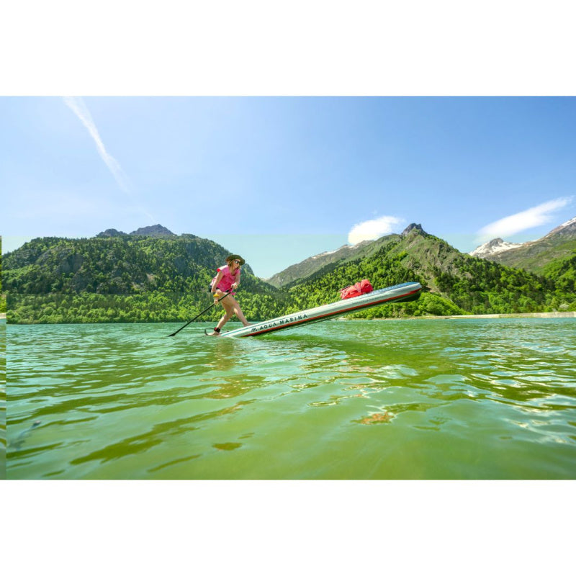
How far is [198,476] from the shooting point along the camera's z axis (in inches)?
68.5

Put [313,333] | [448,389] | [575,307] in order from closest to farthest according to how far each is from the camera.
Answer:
[448,389] < [313,333] < [575,307]

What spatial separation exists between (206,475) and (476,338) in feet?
37.8

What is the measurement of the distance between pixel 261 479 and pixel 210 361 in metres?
4.30

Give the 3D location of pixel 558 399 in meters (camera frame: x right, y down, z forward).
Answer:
(2.96, 1.23, 3.00)

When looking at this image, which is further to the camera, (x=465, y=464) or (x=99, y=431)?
(x=99, y=431)

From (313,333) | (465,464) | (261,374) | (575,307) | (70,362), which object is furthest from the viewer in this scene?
(575,307)

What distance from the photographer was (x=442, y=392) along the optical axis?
3.33 meters

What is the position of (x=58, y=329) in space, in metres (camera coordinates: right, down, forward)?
(-19.13, 3.45, 22.80)

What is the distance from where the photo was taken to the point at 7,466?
187 centimetres

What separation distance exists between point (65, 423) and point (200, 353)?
438cm

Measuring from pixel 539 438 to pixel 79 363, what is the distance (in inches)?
294

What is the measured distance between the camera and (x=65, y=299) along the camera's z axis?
54.1 metres

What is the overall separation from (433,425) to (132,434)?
2.51m

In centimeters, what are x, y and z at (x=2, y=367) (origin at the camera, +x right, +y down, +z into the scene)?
(-580, 162, 555)

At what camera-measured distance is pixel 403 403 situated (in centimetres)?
291

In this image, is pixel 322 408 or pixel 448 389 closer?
pixel 322 408

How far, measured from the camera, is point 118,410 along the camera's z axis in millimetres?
2863

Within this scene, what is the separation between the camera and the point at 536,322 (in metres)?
27.6

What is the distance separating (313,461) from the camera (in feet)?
5.88

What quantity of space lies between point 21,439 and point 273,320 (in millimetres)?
8125

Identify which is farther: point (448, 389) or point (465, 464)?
point (448, 389)

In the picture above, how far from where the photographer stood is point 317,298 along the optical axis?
152 ft
